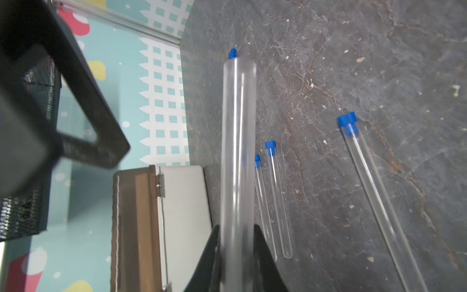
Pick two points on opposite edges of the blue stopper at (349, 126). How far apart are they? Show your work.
Actual size ≈ 2.1 cm
Edges: (345, 114), (352, 134)
Size in the image = √((352 - 345)² + (134 - 114)²) = 21 px
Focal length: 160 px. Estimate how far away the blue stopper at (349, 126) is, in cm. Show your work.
Depth = focal length × actual size / size in the image = 160 × 2.1 / 21 = 16.0 cm
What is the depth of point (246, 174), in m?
0.07
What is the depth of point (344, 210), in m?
0.18
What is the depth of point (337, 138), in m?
0.19
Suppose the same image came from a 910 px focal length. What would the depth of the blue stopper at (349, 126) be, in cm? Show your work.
Depth = focal length × actual size / size in the image = 910 × 2.1 / 21 = 91.0 cm
